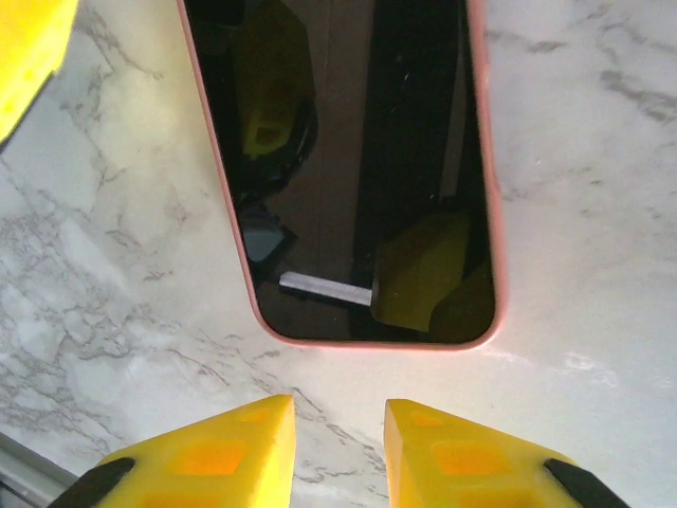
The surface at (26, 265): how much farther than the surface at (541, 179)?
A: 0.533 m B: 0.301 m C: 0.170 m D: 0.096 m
D
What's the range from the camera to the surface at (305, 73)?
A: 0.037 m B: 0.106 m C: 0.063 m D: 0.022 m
B
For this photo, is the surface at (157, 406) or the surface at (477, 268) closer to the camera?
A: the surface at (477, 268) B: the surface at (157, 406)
A
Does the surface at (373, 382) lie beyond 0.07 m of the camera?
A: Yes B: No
A
